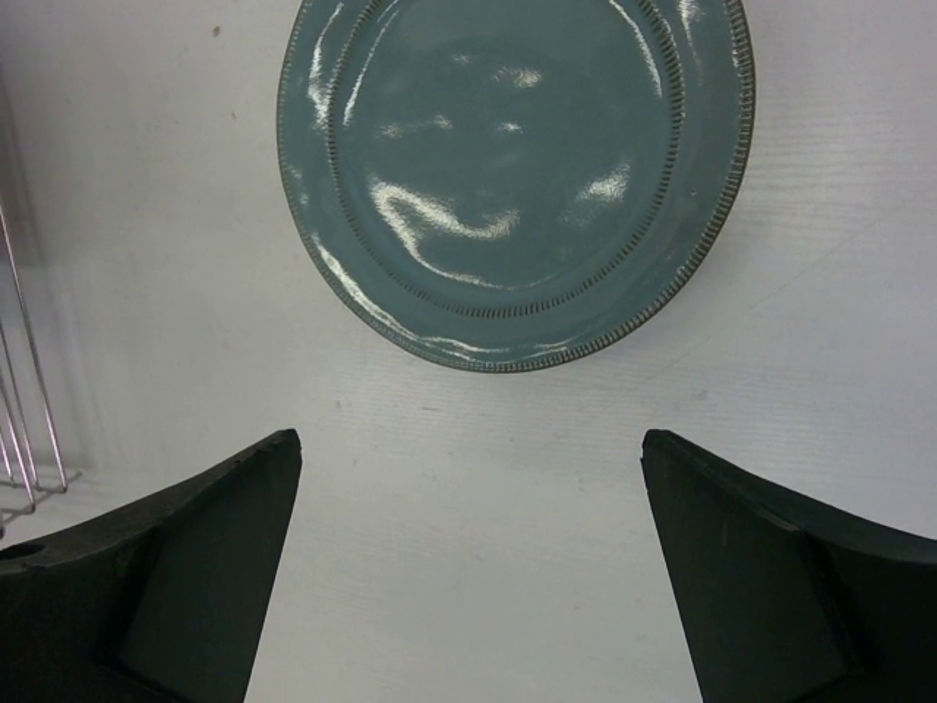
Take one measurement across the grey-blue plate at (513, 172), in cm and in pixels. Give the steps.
True size ≈ 22.5 cm
Edges: (284, 186), (738, 186)
Size in the image = 738 - 284 = 454 px
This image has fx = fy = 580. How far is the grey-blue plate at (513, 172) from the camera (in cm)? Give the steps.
Depth = focal length · true size / size in the image = 580 · 22.5 / 454 = 28.7 cm
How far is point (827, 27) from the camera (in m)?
0.243
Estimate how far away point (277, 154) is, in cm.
33.8
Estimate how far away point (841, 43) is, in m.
0.242
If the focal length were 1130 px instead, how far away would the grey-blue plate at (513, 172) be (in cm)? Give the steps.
Depth = focal length · true size / size in the image = 1130 · 22.5 / 454 = 56.0 cm
